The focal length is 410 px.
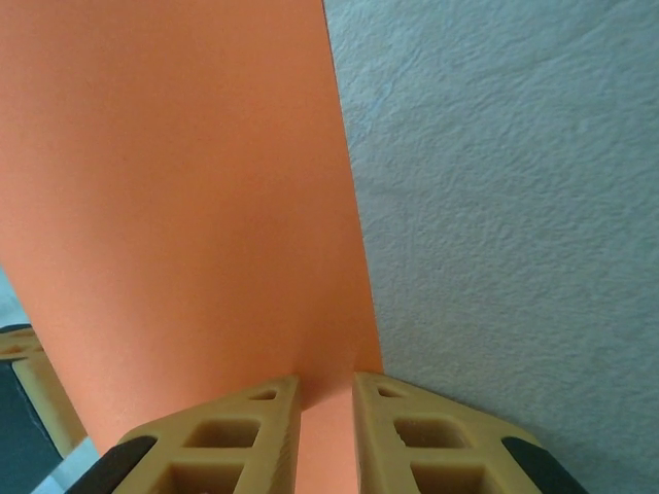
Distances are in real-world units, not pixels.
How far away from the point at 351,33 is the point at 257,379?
0.259 ft

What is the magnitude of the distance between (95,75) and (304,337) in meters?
0.07

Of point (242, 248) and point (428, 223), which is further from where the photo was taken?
point (242, 248)

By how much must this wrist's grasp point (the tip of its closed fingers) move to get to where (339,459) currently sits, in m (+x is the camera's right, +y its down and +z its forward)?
(0.002, 0.019, 0.005)

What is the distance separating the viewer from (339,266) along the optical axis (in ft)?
0.26

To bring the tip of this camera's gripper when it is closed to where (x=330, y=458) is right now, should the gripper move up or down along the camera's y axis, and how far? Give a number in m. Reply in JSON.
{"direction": "down", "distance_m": 0.019}

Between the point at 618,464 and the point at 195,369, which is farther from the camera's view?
the point at 195,369

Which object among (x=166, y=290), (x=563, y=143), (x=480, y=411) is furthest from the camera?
(x=166, y=290)

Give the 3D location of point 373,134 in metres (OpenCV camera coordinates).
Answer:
(0.008, -0.018, 0.067)

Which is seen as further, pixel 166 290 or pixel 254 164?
pixel 166 290

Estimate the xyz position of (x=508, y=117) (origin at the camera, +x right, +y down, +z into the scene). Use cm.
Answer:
(2.4, -1.7, 5.3)

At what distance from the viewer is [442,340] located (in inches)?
2.89

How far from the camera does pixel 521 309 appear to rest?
0.204 feet

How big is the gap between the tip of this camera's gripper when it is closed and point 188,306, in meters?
0.04

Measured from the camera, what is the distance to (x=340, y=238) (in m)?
0.08

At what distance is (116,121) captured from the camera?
88 millimetres

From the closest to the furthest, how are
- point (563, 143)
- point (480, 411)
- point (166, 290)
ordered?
point (563, 143) → point (480, 411) → point (166, 290)

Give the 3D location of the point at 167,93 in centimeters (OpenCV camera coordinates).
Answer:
(-3.2, -3.0, 8.1)

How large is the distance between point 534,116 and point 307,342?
0.204 ft

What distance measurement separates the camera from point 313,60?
6.7cm

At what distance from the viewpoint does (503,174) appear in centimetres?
5.7

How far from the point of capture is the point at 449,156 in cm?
6.0

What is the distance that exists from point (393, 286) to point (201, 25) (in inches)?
2.33

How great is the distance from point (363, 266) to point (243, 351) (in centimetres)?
4.1

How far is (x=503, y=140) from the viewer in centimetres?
5.5

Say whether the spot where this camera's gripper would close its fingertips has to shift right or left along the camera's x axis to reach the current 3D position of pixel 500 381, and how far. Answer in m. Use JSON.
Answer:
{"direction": "right", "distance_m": 0.029}
